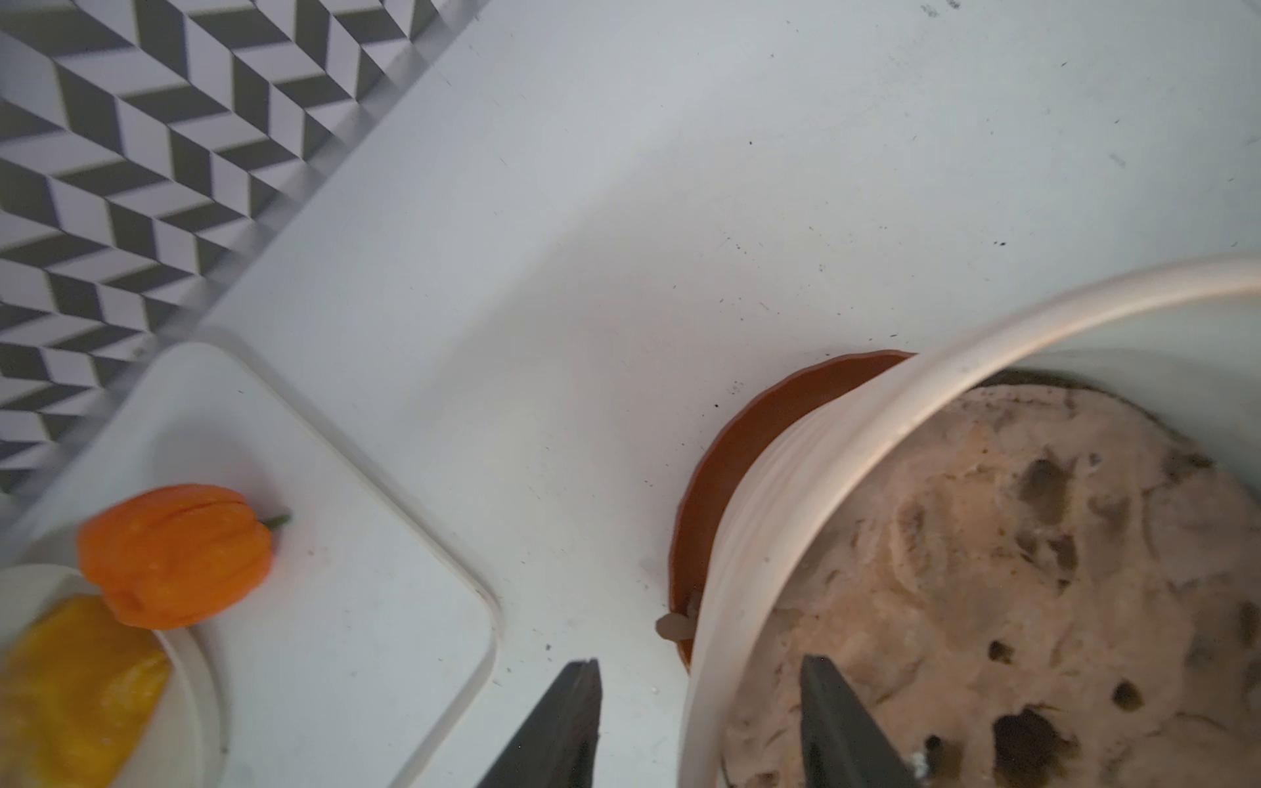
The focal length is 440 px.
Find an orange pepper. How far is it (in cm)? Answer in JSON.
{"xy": [173, 551], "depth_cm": 19.9}
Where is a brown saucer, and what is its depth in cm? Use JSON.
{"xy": [816, 384], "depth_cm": 22.0}
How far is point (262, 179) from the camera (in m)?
0.281
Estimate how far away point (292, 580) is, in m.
0.255
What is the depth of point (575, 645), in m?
0.232
